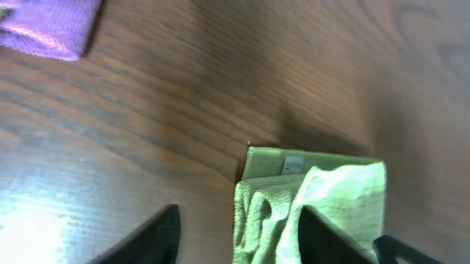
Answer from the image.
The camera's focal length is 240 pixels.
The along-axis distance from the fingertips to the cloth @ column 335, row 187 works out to 8 cm.
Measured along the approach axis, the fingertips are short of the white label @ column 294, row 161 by 12 cm.
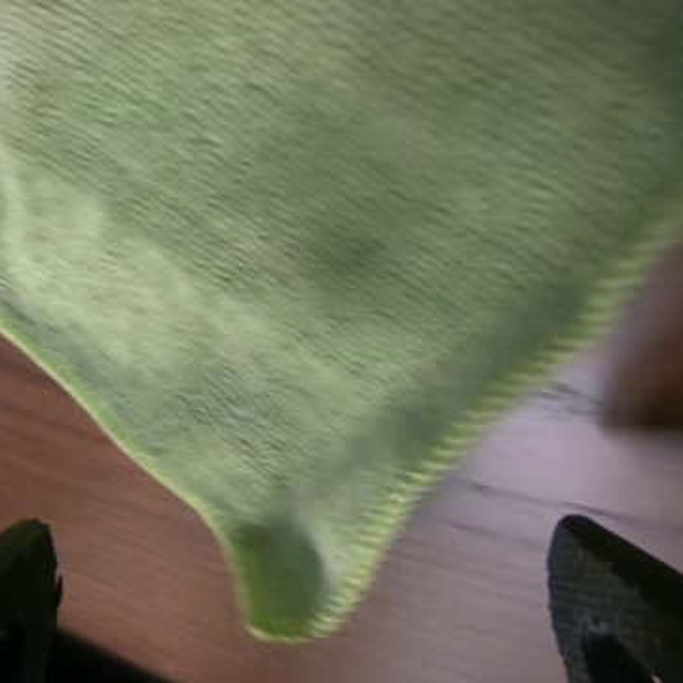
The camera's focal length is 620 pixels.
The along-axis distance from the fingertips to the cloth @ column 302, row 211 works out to 4 cm.
